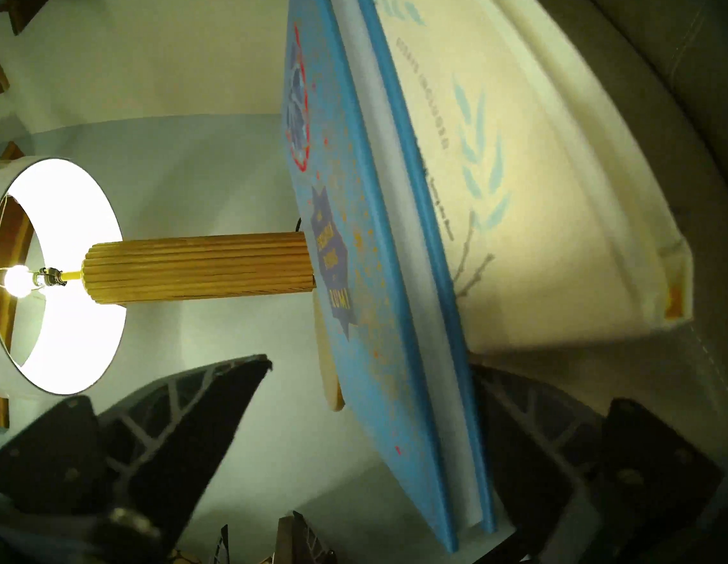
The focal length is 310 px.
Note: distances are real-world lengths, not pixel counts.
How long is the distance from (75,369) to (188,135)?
920mm

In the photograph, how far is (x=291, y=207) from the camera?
105.2 centimetres

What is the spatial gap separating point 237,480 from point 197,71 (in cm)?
128.7

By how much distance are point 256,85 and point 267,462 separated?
48.83 inches

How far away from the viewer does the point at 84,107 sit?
3.061 feet

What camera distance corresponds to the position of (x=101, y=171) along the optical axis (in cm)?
95.8

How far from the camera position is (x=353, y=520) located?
765 mm

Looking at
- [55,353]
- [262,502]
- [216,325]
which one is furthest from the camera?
[216,325]

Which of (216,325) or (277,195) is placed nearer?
(216,325)

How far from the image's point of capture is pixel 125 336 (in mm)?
798

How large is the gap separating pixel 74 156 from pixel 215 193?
2.030 ft

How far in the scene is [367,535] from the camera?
75.7 cm

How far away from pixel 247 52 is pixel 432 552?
1625 mm

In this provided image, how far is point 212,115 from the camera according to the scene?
3.710 feet

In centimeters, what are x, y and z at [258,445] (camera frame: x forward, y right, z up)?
(78.6, -27.9, -43.6)

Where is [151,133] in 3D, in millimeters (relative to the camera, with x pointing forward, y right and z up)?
(1049, -810, 567)

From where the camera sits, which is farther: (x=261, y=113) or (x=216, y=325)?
(x=261, y=113)

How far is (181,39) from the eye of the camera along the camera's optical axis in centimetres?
80.8

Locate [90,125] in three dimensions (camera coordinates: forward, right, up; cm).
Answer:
(101.0, -109.9, 63.0)

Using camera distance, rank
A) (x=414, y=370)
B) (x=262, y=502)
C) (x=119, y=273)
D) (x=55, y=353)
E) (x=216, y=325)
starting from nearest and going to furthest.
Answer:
(x=414, y=370) → (x=119, y=273) → (x=55, y=353) → (x=262, y=502) → (x=216, y=325)

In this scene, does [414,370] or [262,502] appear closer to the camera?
[414,370]

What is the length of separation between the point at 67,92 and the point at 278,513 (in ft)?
5.14

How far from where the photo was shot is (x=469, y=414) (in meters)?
0.09
